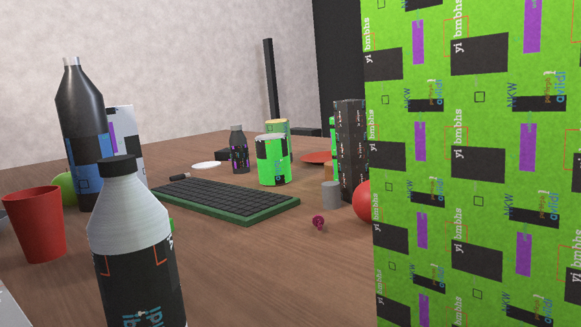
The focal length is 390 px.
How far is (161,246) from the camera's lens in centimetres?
32.5

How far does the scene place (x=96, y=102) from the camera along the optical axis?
77.2cm

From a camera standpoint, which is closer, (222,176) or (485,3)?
(485,3)

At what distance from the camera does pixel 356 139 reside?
2.171ft

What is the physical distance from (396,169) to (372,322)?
191mm

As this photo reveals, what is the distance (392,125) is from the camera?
0.761 ft

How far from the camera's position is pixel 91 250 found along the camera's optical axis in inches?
12.48

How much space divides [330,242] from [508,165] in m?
0.371

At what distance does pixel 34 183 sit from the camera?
44.32 inches

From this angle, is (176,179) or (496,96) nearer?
(496,96)

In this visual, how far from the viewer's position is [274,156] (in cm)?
83.1

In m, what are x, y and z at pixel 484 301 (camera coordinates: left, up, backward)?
(-0.107, -0.077, -0.214)

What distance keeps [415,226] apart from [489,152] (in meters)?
0.065

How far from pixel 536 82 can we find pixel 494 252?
0.293ft

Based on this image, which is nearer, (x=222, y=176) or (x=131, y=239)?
(x=131, y=239)

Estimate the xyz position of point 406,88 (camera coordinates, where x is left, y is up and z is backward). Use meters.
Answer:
(-0.066, 0.043, -0.220)

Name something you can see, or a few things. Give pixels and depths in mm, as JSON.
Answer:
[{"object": "coaster", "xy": [206, 165], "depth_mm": 1134}, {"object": "cup", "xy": [37, 222], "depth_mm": 550}, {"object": "bottle", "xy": [238, 150], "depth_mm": 984}]

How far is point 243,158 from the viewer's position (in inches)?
39.03
